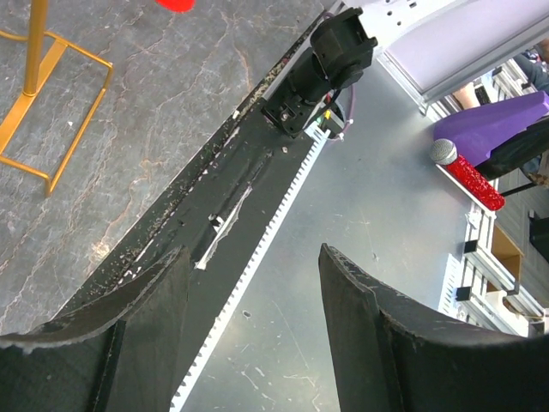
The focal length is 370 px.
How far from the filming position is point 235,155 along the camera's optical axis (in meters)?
0.51

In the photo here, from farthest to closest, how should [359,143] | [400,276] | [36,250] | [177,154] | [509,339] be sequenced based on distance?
[359,143] > [400,276] > [177,154] > [36,250] > [509,339]

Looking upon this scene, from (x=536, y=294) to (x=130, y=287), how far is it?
10.340 feet

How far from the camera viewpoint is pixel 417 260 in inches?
26.18

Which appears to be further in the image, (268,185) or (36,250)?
(268,185)

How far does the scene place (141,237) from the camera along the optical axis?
1.332ft

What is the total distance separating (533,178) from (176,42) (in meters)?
1.56

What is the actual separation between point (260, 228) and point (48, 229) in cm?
24.7

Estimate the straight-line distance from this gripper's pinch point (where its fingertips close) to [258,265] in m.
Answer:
0.33

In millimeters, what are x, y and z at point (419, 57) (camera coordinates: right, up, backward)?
(309, 319, -805)

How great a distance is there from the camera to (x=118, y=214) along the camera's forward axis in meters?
0.40

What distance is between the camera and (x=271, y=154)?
1.791 ft

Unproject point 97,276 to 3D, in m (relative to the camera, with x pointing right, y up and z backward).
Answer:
(-0.180, -0.072, -0.368)

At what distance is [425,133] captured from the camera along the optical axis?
32.10 inches

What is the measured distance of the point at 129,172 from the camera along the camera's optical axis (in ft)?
1.38

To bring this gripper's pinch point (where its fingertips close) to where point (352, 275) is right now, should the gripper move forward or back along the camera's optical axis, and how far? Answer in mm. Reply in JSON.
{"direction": "back", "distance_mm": 39}

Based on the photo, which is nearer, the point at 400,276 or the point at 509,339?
the point at 509,339

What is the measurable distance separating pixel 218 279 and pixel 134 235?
10.9 centimetres

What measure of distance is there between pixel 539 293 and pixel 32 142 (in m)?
3.17

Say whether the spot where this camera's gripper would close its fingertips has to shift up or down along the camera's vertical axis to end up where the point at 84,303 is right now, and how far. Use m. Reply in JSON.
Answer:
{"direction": "down", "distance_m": 0.076}

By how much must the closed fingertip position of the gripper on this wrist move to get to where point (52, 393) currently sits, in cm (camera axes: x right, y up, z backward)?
(-2.5, -0.9, 9.6)

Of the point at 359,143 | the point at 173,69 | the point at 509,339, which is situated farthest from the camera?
the point at 359,143

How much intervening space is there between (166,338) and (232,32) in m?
0.57

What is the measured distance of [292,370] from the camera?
1.500ft

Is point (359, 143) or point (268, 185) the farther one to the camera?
point (359, 143)

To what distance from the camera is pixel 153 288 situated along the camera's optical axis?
3.80 inches

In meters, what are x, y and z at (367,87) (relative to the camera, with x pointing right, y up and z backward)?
(0.184, 0.235, -0.743)
